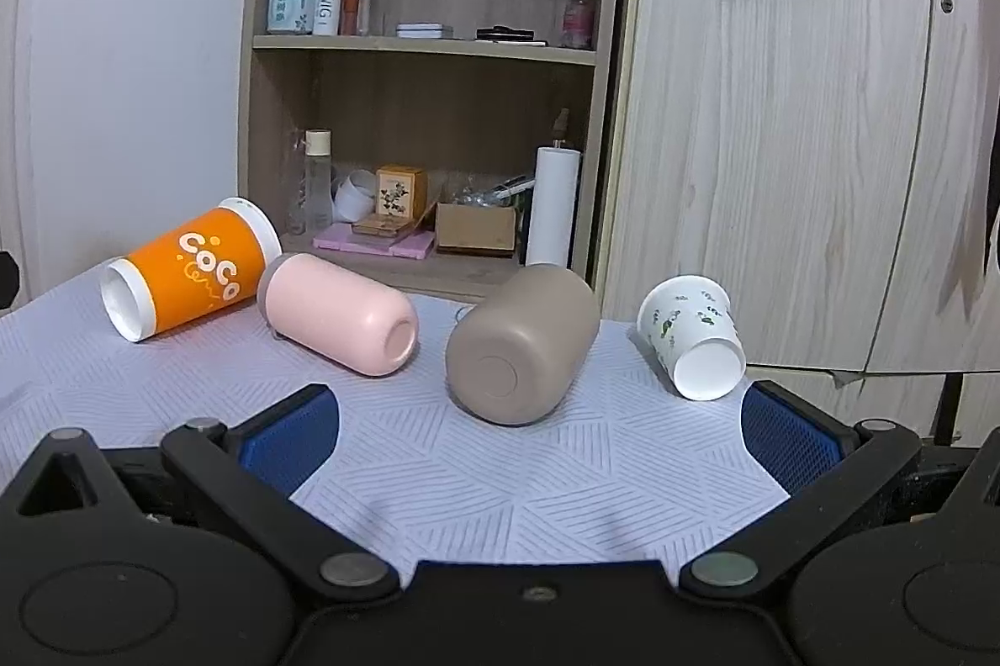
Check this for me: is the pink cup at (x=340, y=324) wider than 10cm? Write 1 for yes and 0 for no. 0
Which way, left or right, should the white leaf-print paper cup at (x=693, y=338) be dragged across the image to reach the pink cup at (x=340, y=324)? Left.
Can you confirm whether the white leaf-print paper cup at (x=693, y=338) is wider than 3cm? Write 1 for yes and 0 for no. 1
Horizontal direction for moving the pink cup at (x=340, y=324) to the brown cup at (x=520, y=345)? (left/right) Right.
